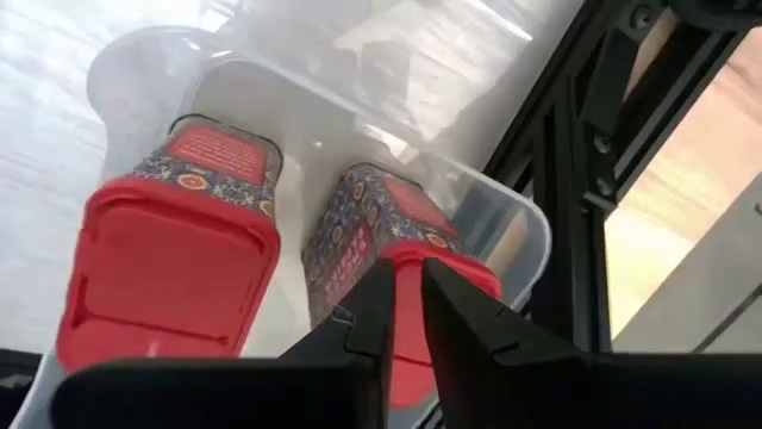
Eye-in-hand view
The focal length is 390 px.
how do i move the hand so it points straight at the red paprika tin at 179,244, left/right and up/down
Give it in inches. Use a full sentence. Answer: Lining the jaws up with the red paprika tin at 179,244 requires a translation of 2.5 inches left and 0.5 inches up.
